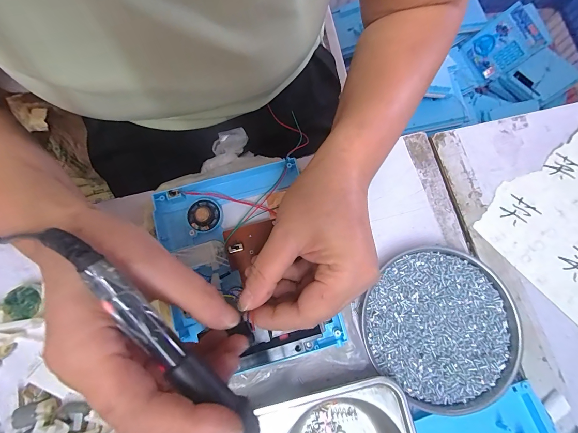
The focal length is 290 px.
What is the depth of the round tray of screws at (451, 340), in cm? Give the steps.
Endpoints: (441, 247), (441, 414)
Physical size: about 15.1 cm
Size in pixels = 414 - 247 = 167 px
Depth = focal length * physical size / size in pixels = 290 * 15.1 / 167 = 26.2 cm
